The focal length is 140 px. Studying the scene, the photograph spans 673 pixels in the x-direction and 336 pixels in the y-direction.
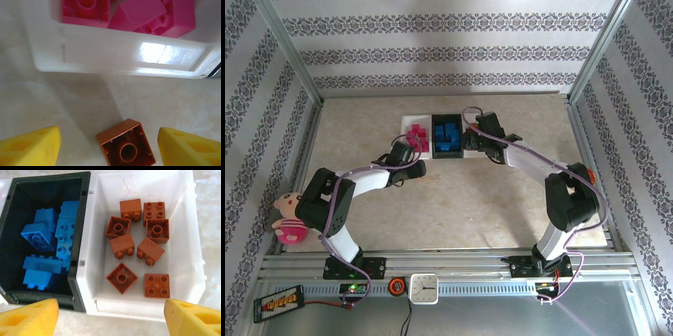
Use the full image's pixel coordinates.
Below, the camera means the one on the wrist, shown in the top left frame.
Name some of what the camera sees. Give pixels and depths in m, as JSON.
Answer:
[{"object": "orange-brown lego", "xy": [126, 147], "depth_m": 0.098}]

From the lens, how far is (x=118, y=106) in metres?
0.117

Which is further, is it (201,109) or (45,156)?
(201,109)

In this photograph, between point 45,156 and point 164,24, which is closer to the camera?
point 45,156

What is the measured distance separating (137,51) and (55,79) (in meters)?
0.065

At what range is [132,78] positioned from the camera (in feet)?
0.401

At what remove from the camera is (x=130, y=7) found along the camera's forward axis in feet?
0.293

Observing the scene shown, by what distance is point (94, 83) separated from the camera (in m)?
0.113

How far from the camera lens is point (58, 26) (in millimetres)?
62

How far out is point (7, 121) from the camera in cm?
9.5

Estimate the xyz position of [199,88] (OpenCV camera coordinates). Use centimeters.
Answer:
(9.5, 0.4, 14.1)

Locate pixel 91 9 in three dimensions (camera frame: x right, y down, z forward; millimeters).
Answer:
(-11, -51, 92)

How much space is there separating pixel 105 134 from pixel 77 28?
7.4 cm

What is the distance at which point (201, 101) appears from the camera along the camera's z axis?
14.0 cm

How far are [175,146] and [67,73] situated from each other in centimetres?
8.8

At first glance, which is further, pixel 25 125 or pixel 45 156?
pixel 25 125

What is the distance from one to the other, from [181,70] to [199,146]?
0.050 meters

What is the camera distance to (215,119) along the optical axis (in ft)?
0.469
